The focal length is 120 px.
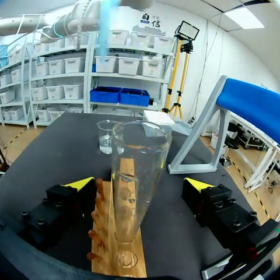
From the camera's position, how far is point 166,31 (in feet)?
5.049

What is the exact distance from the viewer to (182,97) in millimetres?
2227

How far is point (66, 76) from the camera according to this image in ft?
4.539

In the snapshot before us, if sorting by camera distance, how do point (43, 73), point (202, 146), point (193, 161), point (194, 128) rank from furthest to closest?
point (43, 73) > point (202, 146) > point (193, 161) > point (194, 128)

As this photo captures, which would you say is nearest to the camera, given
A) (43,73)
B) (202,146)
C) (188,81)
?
(202,146)

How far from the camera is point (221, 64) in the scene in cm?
187.7

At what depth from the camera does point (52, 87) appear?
1436mm

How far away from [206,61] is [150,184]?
2.756 m

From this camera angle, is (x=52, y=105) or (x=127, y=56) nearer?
(x=127, y=56)

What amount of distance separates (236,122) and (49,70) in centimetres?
413.3

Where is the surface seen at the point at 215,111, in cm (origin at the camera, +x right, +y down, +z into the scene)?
(16.5, -6.2, 22.9)

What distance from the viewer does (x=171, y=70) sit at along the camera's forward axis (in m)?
1.429

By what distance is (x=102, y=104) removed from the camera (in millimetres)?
1618

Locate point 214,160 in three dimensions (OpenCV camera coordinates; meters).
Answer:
(0.224, 0.064, 0.320)

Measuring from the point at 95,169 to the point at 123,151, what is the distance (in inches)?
10.28

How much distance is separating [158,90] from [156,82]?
147 millimetres

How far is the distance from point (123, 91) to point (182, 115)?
1.280 m

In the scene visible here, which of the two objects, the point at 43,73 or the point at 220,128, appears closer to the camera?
the point at 220,128

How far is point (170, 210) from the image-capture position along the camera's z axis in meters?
0.218

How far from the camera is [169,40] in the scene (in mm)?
1245

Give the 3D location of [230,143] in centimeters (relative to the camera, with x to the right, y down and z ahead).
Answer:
(136.3, 5.9, 150.0)

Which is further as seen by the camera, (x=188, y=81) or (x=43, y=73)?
(x=188, y=81)

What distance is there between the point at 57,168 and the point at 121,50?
190.3 centimetres
